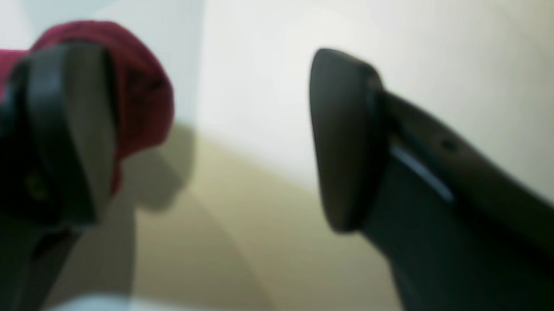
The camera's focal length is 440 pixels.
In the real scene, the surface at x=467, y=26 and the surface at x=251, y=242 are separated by 13.9 inches, point to point.
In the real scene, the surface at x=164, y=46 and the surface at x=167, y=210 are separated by 5.4 inches, point to point.
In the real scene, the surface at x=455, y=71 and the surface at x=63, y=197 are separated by 16.9 inches, point to point.
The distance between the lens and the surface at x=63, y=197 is 3.3 inches.
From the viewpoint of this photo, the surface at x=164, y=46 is 13.3 inches away.
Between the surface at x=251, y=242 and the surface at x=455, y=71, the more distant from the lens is the surface at x=455, y=71.
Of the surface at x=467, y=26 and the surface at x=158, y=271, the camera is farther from the surface at x=467, y=26.
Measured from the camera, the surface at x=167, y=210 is 11.0 inches away.
